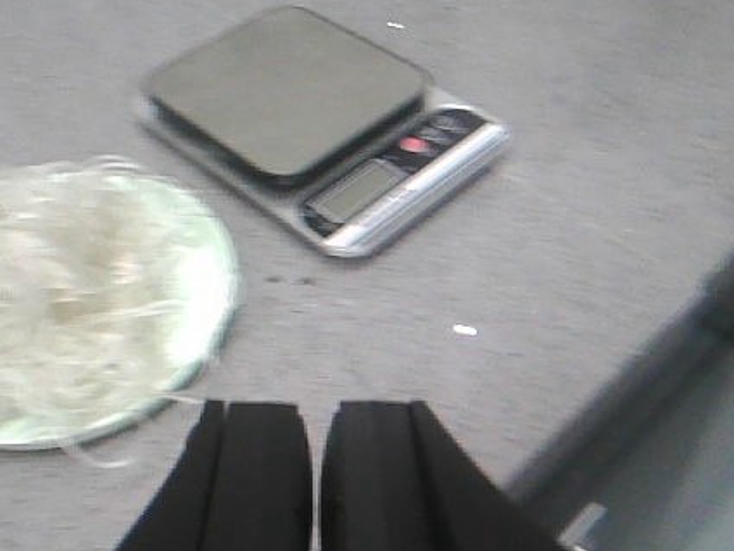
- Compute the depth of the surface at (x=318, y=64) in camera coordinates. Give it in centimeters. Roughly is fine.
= 53
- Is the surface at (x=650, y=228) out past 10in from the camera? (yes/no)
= Yes.
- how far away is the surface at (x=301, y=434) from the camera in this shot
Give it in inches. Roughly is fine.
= 4
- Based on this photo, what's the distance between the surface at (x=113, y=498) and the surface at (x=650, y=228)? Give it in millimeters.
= 311
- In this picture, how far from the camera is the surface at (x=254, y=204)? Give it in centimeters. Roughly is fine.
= 49
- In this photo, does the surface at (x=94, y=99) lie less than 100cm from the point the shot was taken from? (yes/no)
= Yes.
